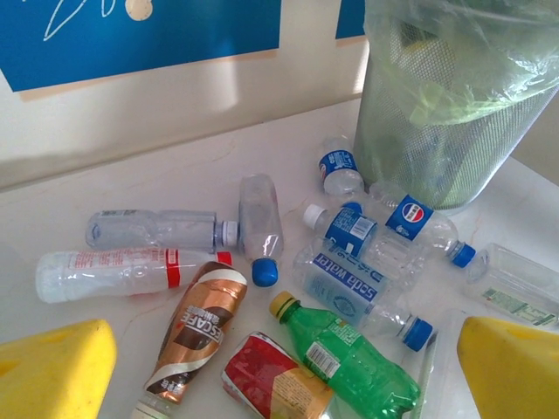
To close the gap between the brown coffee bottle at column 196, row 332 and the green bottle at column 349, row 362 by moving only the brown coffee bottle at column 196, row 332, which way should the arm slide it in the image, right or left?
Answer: Right
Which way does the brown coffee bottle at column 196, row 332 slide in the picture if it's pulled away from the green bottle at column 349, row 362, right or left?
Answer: Left
